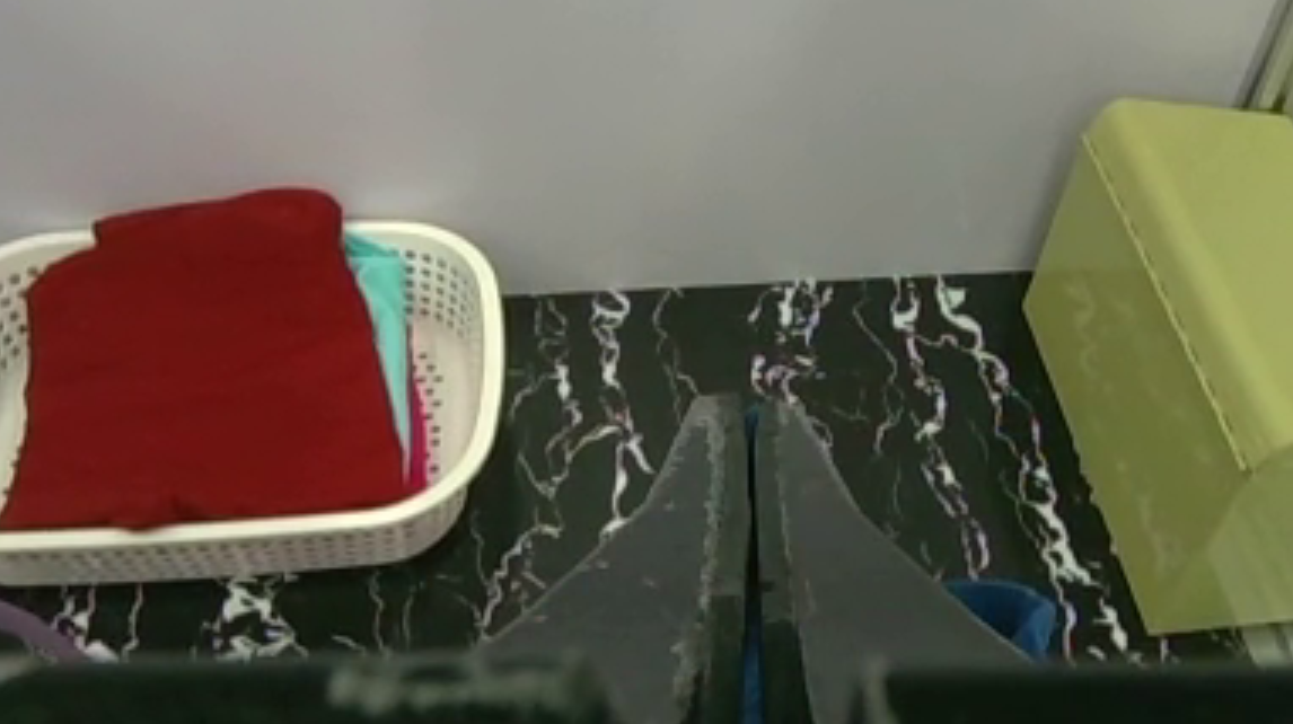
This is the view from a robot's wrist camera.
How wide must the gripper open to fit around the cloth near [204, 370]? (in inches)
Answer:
8.6 inches
